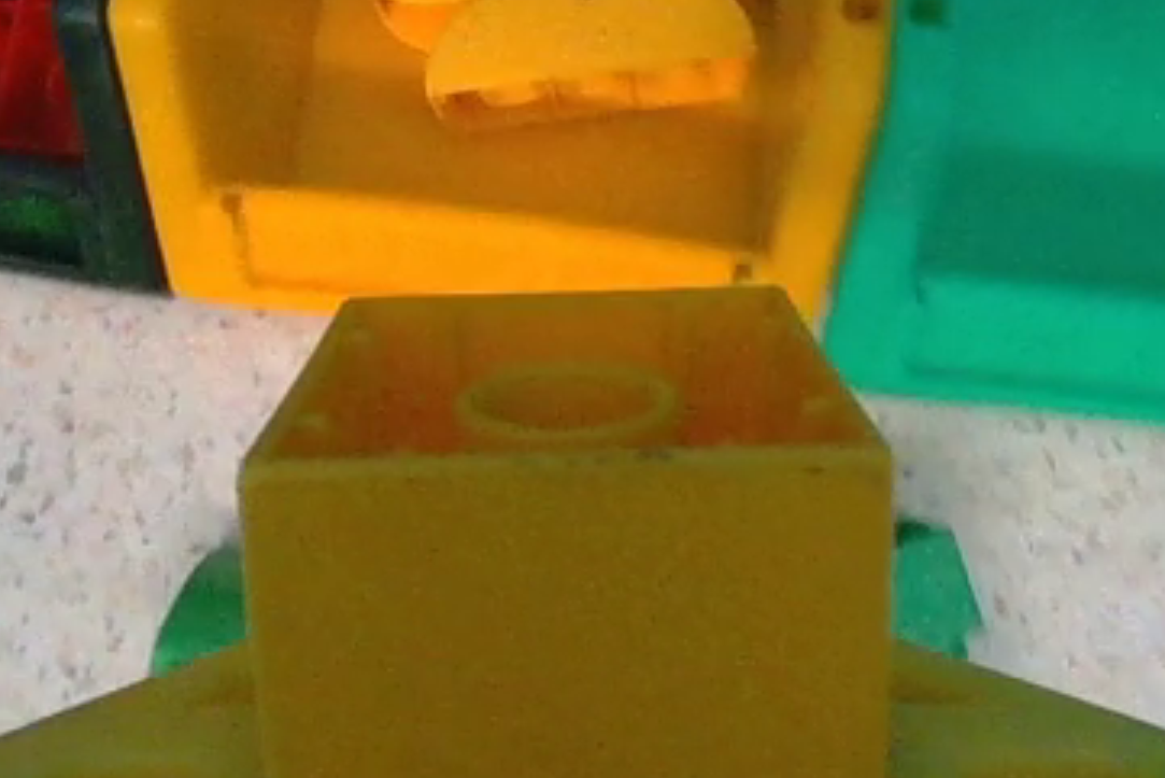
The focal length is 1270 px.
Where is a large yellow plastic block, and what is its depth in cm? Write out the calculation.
Location: (572, 537)
Opposite edges: (253, 639), (885, 639)
Size in pixels = 885 - 253 = 632 px
True size ≈ 3.1 cm
Depth = focal length × true size / size in pixels = 1270 × 3.1 / 632 = 6.2 cm
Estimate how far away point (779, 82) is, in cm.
24.0
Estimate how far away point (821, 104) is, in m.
0.196
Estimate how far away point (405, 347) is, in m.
0.087
